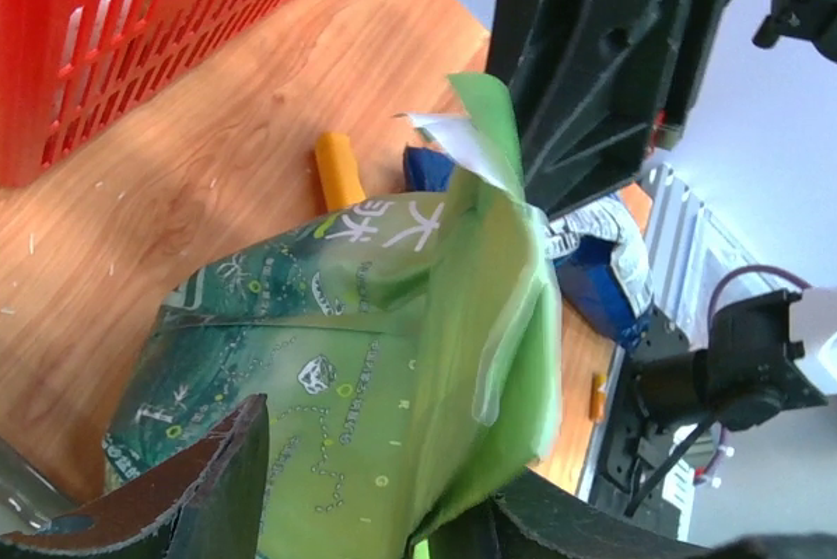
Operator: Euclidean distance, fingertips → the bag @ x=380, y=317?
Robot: 5cm
